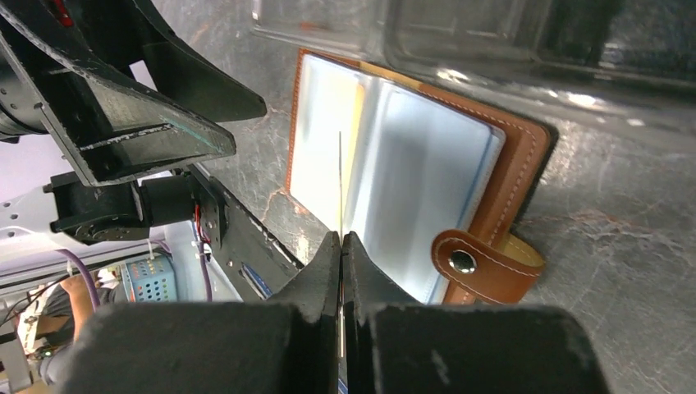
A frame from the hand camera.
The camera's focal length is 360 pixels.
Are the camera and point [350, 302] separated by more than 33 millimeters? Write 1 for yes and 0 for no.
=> 1
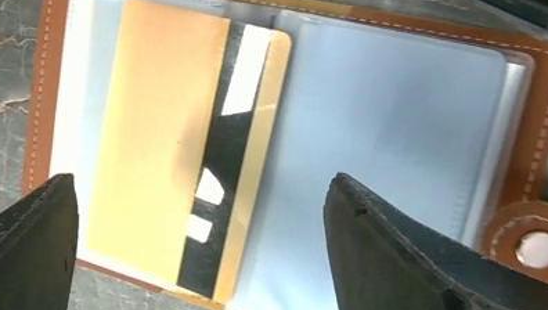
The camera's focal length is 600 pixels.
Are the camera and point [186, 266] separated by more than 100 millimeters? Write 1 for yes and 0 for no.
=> 1
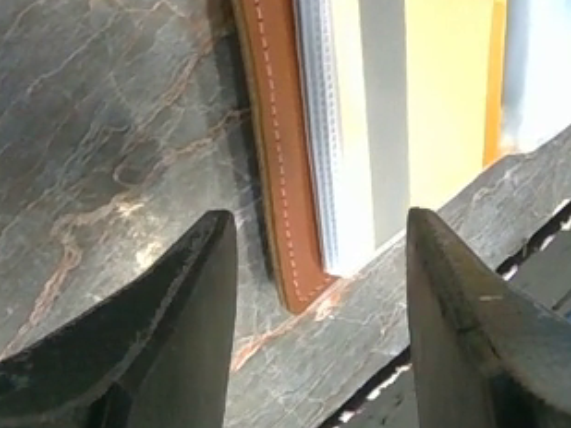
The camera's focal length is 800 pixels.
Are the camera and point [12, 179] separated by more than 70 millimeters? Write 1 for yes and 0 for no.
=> 1
